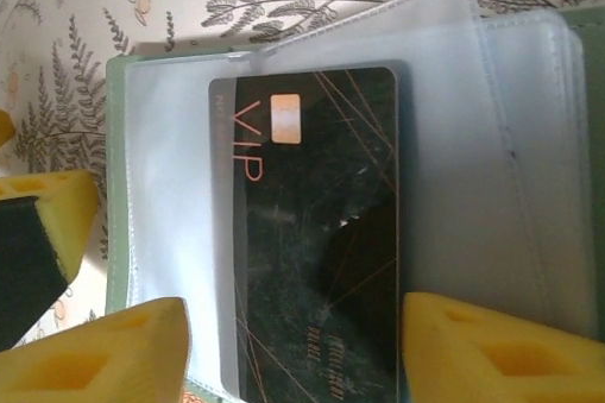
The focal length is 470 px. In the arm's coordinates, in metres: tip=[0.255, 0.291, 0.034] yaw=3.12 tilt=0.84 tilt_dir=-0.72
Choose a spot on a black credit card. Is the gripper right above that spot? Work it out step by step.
Black credit card: pixel (317, 249)
Where the gripper would land: (325, 305)
Offset right in the picture ≈ 0.000 m
Offset up in the picture ≈ 0.013 m
Picture right, in the arm's axes = (cos(yaw), sin(yaw)) = (cos(3.12), sin(3.12)) = (-1.000, 0.022)
Picture up, in the arm's axes = (-sin(yaw), cos(yaw)) = (-0.022, -1.000)
Move = offset right × picture right + offset up × picture up = 0.000 × (-1.000, 0.022) + 0.013 × (-0.022, -1.000) = (0.000, -0.013) m
Target = tip + move = (0.255, 0.291) + (0.000, -0.013) = (0.255, 0.278) m
Length of the move = √(0.000² + (-0.013)²) = 0.013 m
Lined up (within 0.02 m)? 0.013 < 0.02, so yes
